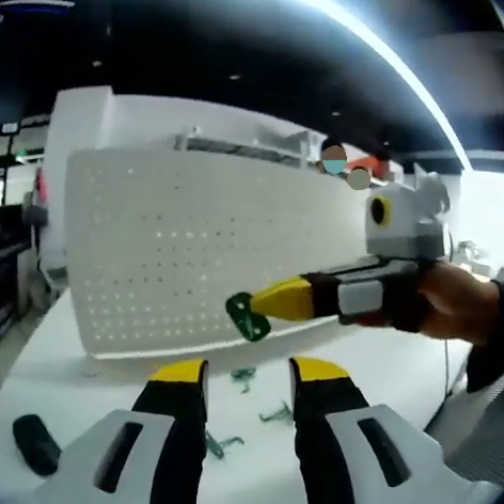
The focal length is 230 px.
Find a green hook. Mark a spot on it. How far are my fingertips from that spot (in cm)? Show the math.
Where the fingertips would meet: pixel (241, 340), depth ≈ 12.4 cm
Green hook: pixel (245, 316), depth ≈ 16.8 cm
Forward = object depth - fingertip depth = 16.8 - 12.4 = 4.4 cm
Right of the fingertips ≈ 0.2 cm
Down from the fingertips ≈ -0.2 cm
Total distance = √(forward² + right² + down²) = √(4.4² + 0.2² + (-0.2)²) = 4.4 cm
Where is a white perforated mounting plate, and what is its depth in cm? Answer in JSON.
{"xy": [189, 258], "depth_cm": 38.1}
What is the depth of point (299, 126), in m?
3.087
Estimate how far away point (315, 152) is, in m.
2.855
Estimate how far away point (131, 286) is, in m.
0.345
